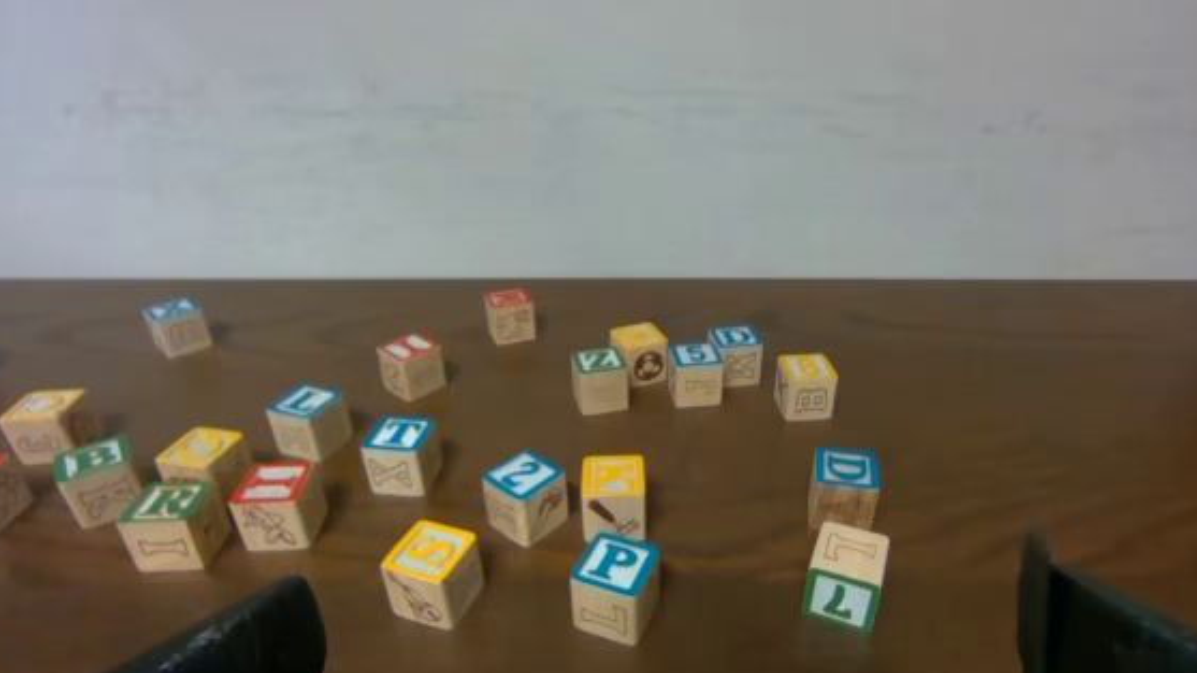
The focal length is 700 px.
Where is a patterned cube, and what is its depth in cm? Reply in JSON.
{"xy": [523, 484], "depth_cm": 33.3}
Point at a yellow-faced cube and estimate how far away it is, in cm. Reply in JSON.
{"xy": [50, 422], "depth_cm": 37.5}
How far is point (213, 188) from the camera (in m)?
0.57
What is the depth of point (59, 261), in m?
0.60
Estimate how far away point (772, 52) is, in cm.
53.7
